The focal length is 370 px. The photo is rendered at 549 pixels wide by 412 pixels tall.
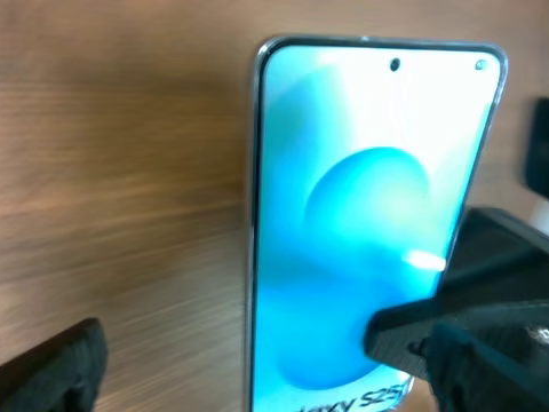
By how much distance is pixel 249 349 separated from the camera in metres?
0.111

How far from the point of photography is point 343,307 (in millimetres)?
115

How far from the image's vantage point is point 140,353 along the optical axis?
165 millimetres

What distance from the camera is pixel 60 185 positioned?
0.128 metres

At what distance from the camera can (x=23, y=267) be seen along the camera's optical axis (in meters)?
0.128

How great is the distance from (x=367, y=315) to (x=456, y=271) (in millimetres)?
46

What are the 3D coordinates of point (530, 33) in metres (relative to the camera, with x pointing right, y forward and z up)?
(0.215, 0.311, 0.145)

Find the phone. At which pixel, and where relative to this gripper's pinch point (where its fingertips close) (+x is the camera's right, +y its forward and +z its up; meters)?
(365, 218), offset (0.026, 0.008, 0.031)

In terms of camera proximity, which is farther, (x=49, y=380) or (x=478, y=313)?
(x=478, y=313)

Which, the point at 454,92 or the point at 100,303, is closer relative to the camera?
the point at 454,92

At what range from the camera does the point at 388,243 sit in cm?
11.0

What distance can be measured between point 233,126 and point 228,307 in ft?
0.298

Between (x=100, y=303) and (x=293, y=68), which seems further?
(x=100, y=303)

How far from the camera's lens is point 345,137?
0.091 meters

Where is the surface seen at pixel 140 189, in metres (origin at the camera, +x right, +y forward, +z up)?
(-0.053, 0.146, 0.007)

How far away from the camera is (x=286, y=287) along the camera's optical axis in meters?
0.104

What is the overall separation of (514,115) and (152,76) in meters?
0.329
